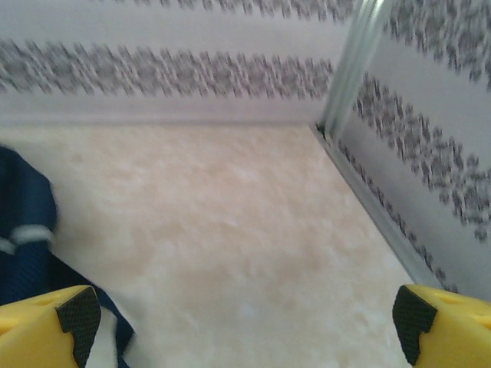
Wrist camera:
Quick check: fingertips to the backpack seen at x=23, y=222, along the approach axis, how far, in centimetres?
Something like 13.7 centimetres.

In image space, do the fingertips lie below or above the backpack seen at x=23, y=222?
The fingertips appear below the backpack seen at x=23, y=222 in the shot.

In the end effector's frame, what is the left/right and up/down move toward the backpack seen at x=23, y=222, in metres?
It's 0.180 metres to the left and 0.058 metres down in the gripper's frame.

